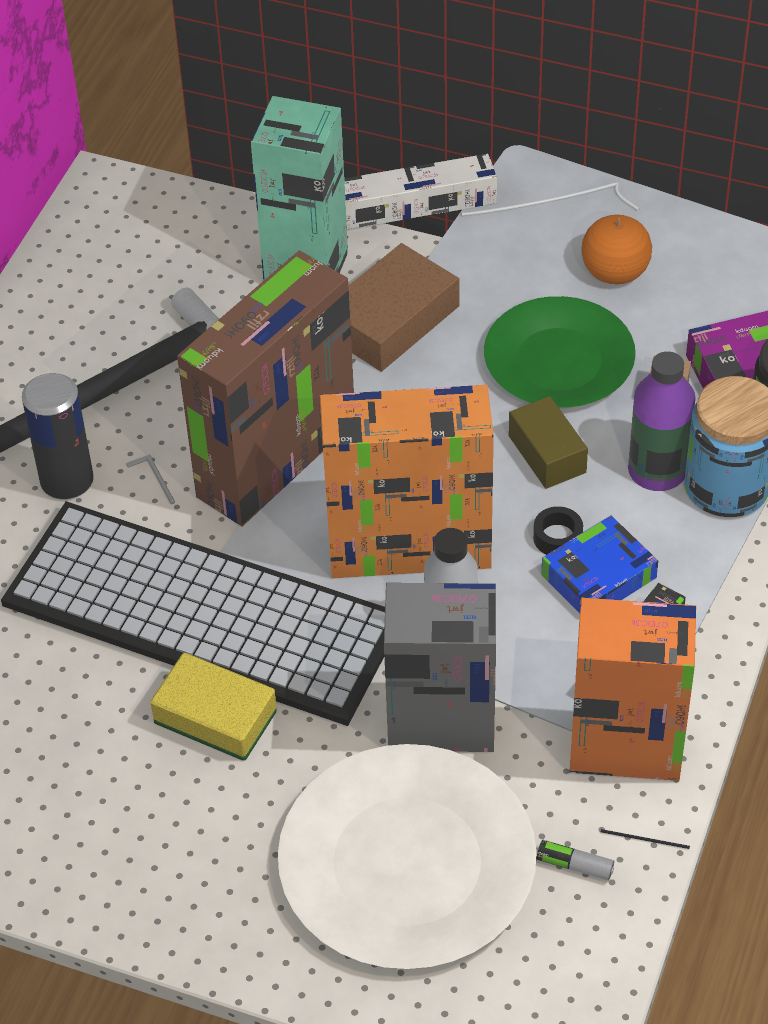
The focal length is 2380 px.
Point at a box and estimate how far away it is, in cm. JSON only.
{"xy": [632, 688], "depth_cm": 201.2}
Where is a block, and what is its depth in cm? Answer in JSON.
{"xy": [548, 442], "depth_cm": 231.6}
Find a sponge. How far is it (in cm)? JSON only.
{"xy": [214, 706], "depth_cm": 213.8}
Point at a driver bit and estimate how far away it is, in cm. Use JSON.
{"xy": [645, 839], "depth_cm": 207.9}
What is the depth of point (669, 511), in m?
2.309
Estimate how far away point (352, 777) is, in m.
2.114
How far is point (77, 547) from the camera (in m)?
2.277
